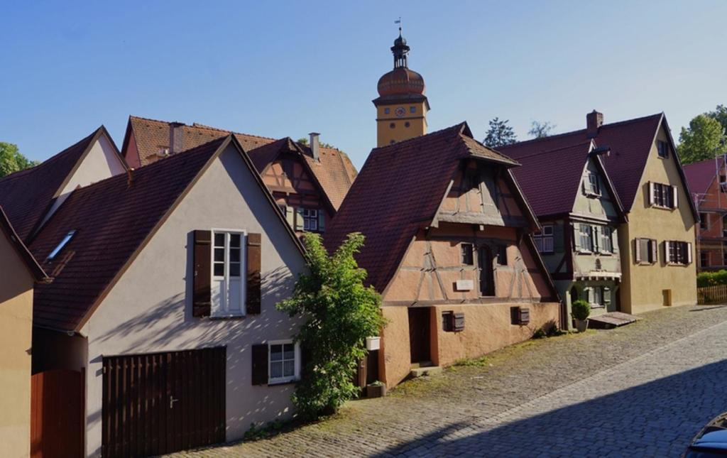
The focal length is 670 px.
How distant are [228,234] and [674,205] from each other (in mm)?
27139

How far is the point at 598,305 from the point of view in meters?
28.6

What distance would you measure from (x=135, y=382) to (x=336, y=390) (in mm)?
4430

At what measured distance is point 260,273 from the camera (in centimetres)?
1503

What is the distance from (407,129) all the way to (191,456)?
150 ft

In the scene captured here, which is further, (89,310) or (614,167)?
(614,167)

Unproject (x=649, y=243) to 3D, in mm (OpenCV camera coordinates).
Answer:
(13741, 681, 32031)

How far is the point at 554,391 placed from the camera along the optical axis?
53.3ft

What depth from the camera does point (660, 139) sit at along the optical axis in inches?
1329

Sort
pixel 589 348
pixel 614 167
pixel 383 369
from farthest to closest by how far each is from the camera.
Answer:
1. pixel 614 167
2. pixel 589 348
3. pixel 383 369

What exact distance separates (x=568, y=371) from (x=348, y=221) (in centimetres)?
943

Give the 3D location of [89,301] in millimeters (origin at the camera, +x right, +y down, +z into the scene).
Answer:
(-5302, 1403, 12938)

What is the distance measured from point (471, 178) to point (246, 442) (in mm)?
12565

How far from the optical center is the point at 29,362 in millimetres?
11930

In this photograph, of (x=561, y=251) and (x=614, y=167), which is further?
(x=614, y=167)

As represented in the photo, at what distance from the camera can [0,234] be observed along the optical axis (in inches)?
462

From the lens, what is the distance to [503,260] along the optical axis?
2380 centimetres

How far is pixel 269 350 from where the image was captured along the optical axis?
1498 cm

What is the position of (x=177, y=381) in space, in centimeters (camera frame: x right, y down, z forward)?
(-377, 309, 1352)

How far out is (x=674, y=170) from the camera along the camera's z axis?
1362 inches

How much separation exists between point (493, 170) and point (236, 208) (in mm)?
11728

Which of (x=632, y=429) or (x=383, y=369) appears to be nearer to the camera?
(x=632, y=429)

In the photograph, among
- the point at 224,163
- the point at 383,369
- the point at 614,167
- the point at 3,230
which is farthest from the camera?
the point at 614,167
